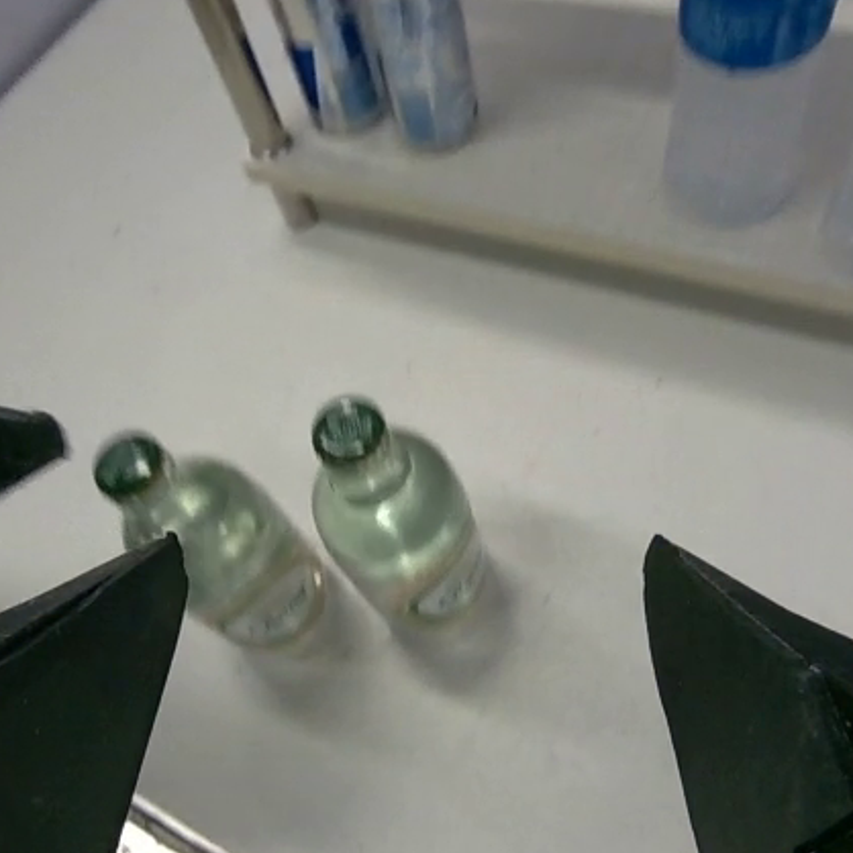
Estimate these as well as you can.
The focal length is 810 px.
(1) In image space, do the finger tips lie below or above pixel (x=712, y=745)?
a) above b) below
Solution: a
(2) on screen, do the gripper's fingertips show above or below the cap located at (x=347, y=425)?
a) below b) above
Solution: a
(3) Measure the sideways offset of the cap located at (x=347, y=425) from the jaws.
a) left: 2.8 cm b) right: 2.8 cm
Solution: a
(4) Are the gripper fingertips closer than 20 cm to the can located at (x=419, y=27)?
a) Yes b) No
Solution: b
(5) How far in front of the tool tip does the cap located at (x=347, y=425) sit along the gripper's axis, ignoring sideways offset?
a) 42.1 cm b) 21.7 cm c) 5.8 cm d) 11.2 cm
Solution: d
